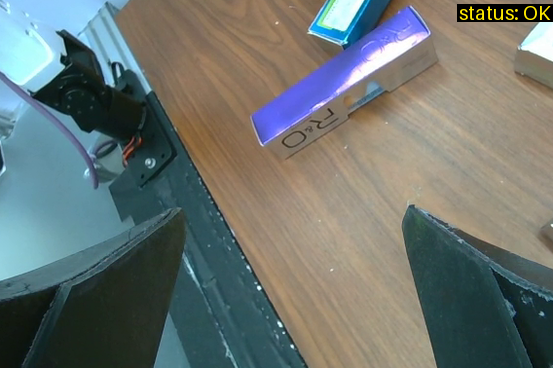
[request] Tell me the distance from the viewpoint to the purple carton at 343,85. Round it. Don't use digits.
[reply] Thirty-five centimetres.
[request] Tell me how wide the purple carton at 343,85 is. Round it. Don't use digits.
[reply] Five centimetres.
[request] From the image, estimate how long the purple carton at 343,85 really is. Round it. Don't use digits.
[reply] Nineteen centimetres.
